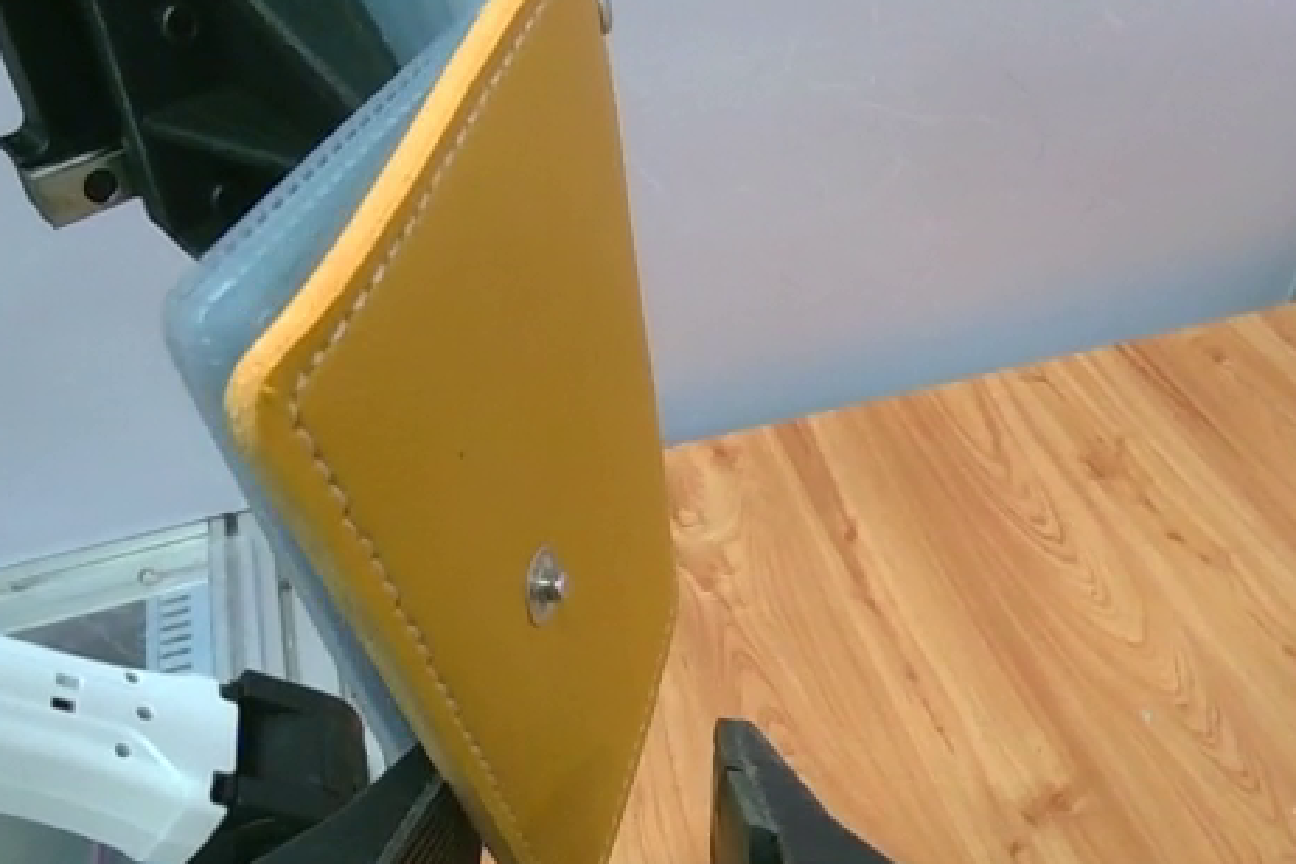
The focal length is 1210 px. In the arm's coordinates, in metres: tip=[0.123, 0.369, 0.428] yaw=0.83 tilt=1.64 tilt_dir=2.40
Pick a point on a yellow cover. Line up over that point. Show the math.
Yellow cover: pixel (439, 388)
Going straight down, the gripper lands at: (600, 749)
Offset right in the image ≈ -0.007 m
Offset up in the image ≈ -0.008 m, ignoring height (the point only appears above the landing spot because of the viewpoint)
Image right, in the arm's axes = (cos(yaw), sin(yaw)) = (cos(0.83), sin(0.83)) = (0.675, 0.738)
Image up, in the arm's axes = (-sin(yaw), cos(yaw)) = (-0.738, 0.675)
Move = offset right · image right + offset up · image up = -0.007 · (0.675, 0.738) + (-0.008) · (-0.738, 0.675) = (0.001, -0.011) m
New position = tip + move = (0.123, 0.369) + (0.001, -0.011) = (0.124, 0.358) m
Length of the move = √(0.001² + (-0.011)²) = 0.011 m
Lined up to begin with (within 0.02 m)? 0.011 < 0.02, so yes
